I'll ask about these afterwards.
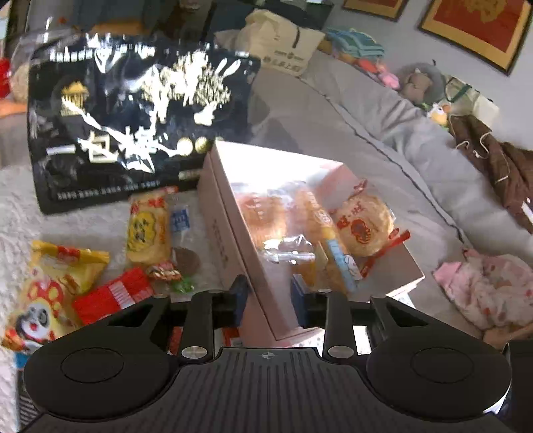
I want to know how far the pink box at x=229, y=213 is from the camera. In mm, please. 198 millimetres
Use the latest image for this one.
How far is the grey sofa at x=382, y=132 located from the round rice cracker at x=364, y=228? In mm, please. 1081 millimetres
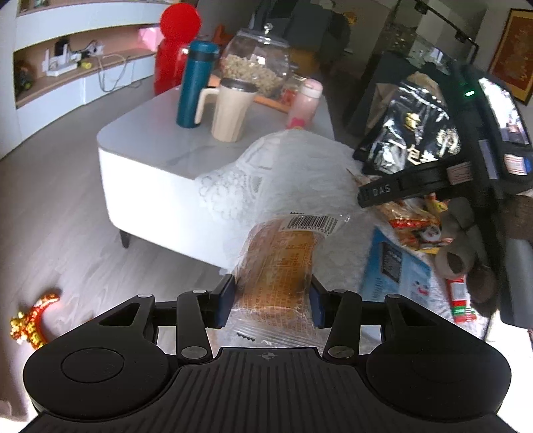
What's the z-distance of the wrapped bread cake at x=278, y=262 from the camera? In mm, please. 141 millimetres
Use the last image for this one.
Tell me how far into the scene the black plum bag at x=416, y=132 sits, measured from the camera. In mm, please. 318 millimetres
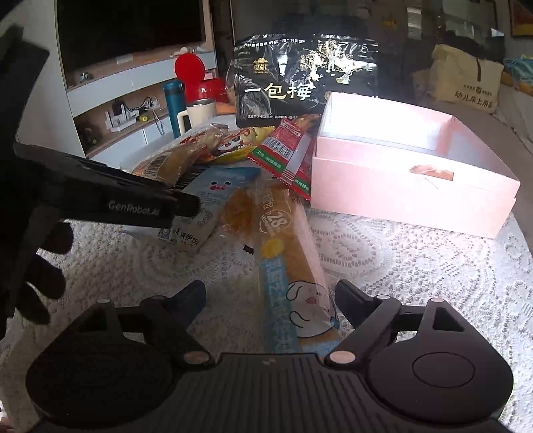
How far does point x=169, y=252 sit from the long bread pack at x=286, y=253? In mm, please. 107 millimetres
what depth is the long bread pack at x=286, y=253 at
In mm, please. 148 millimetres
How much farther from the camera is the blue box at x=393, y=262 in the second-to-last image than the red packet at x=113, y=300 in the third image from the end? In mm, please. 77 millimetres
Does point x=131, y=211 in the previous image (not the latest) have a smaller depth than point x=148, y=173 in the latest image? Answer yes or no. no
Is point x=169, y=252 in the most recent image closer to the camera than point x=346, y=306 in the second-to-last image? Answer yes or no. no
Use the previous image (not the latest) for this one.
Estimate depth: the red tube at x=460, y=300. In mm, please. 228 millimetres
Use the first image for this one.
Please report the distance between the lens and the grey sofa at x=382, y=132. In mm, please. 1131 millimetres
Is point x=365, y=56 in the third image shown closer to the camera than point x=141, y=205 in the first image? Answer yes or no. no
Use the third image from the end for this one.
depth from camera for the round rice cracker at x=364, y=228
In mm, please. 278 millimetres
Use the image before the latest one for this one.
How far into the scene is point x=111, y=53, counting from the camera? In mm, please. 1452 millimetres
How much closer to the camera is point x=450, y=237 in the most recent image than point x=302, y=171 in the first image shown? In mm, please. 126 millimetres
